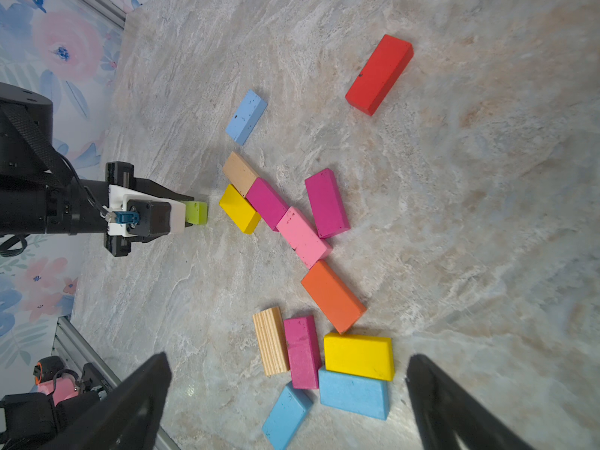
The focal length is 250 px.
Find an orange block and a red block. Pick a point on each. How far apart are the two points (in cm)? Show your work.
Orange block: at (342, 308), depth: about 22.9 cm
Red block: at (392, 55), depth: about 23.1 cm
Difference in the image plane: about 22.1 cm
Depth difference = 23.1 - 22.9 = 0.2 cm
Distance = sqrt(difference in the image plane^2 + depth difference^2) = sqrt(22.1^2 + 0.2^2) = 22.1 cm
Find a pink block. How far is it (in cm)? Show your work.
Location: (324, 195)
Opposite edges: (316, 173), (335, 234)
Apparent size = sqrt((335 - 316)^2 + (234 - 173)^2) = 64 px
Real size: about 6.3 cm
Depth = focal length * real size / apparent size = 250 * 6.3 / 64 = 24.6 cm
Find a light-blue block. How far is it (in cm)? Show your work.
Location: (292, 407)
Opposite edges: (272, 409), (299, 425)
Apparent size = sqrt((299 - 272)^2 + (425 - 409)^2) = 31 px
Real size: about 3.1 cm
Depth = focal length * real size / apparent size = 250 * 3.1 / 31 = 25.0 cm
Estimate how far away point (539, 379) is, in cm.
17.1
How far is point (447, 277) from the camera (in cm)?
20.4
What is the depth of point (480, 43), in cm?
20.8
